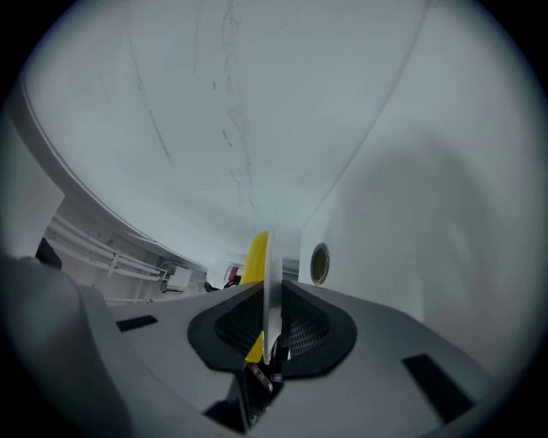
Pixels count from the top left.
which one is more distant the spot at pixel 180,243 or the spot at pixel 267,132 the spot at pixel 180,243
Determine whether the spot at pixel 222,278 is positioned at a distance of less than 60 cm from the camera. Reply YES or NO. NO
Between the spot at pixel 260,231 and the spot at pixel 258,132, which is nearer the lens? the spot at pixel 258,132
